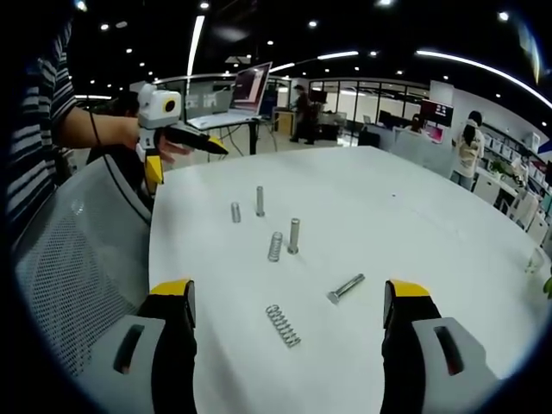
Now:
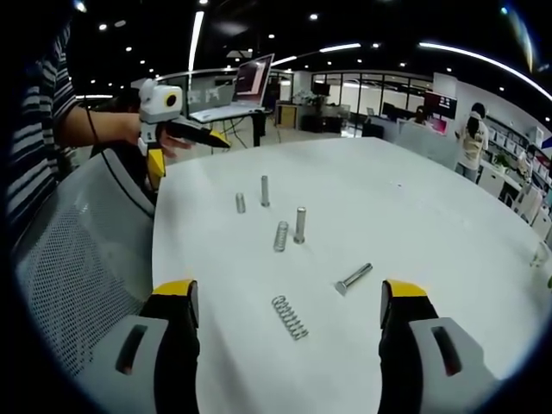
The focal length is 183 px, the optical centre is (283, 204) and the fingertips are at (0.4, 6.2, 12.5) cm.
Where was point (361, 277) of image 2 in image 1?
[354, 287]
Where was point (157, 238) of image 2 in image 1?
[153, 245]
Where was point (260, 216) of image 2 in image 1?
[255, 225]
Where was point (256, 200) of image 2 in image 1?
[251, 210]
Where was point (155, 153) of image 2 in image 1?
[153, 159]
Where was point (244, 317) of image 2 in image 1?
[239, 325]
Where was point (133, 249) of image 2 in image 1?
[130, 255]
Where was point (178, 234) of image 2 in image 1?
[175, 242]
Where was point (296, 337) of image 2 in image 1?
[289, 344]
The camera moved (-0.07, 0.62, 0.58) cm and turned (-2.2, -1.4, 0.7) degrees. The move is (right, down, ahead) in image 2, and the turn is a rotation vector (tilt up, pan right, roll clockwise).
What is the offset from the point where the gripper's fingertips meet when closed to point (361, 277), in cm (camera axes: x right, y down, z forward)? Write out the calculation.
In image 1: (354, 287)
Lens distortion: too large to triangulate
Estimated depth ≈ 20.7 cm
Right of the camera ≈ 10.2 cm
Down from the camera ≈ 9.4 cm
From the fingertips = (right, down, depth) − fingertips = (10.2, 9.4, 20.7) − (0.4, 6.2, 12.5) = (9.8, 3.2, 8.2) cm
Is that point where the fingertips would close? no
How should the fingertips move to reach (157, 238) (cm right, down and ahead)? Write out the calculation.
In image 1: (153, 245)
Lens distortion: too large to triangulate
Estimated depth ≈ 25.7 cm
Right of the camera ≈ -21.7 cm
Down from the camera ≈ 5.8 cm
From the fingertips = (right, down, depth) − fingertips = (-21.7, 5.8, 25.7) − (0.4, 6.2, 12.5) = (-22.1, -0.4, 13.2) cm
Is that point where the fingertips would close? no
